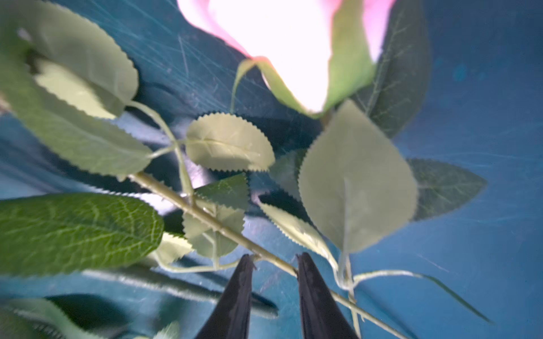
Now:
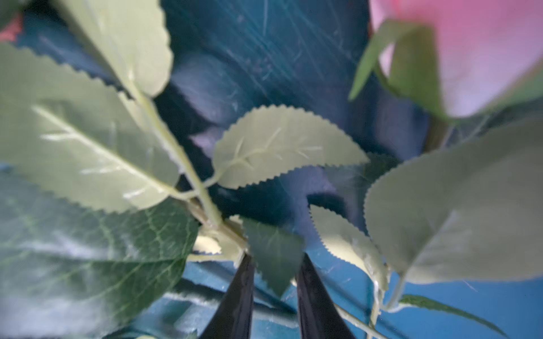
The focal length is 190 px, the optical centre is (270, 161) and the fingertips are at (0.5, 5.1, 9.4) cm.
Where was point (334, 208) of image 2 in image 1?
[280, 205]
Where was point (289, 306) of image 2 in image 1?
[266, 299]
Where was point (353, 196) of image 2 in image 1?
[295, 189]
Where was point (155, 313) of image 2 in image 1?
[146, 314]
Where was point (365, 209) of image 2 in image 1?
[301, 197]
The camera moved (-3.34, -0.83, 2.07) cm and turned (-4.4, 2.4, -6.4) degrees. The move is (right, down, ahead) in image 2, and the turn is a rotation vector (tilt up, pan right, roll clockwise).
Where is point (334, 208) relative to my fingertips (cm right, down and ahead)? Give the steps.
In image 1: (280, 205)
Lens distortion: small
Without the rotation = (280, 205) rotated by (4.4, -2.4, 6.4) degrees = (268, 190)
Shift in x = 268 − 334 = -66 px
Pixels from centre = 268 − 270 = -2 px
Depth = (focal length × move right − pixels from centre × move ahead) ÷ shift = (190 × (-3.34) − (-2) × 2.07) ÷ (-66) = (-634.6 − (-4.14)) ÷ (-66) = -630.46 ÷ (-66) = 9.6 cm
Right of the camera ≈ 3.2 cm
Down from the camera ≈ 2.2 cm
Offset = (right, down, depth) − fingertips = (3.2, 2.2, 9.6) − (0.5, 5.1, 9.4) = (2.7, -2.9, 0.2) cm
Between the fingers? no
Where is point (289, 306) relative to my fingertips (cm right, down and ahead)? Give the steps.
In image 1: (266, 299)
Lens distortion: small
Without the rotation = (266, 299) rotated by (4.4, -2.4, 6.4) degrees = (245, 277)
Shift in x = 245 − 289 = -44 px
Pixels from centre = 245 − 270 = -25 px
Depth = (focal length × move right − pixels from centre × move ahead) ÷ shift = (190 × (-3.34) − (-25) × 2.07) ÷ (-44) = (-634.6 − (-51.75)) ÷ (-44) = -582.85 ÷ (-44) = 13.2 cm
Right of the camera ≈ 1.3 cm
Down from the camera ≈ 9.4 cm
Offset = (right, down, depth) − fingertips = (1.3, 9.4, 13.2) − (0.5, 5.1, 9.4) = (0.8, 4.3, 3.8) cm
Between the fingers? no
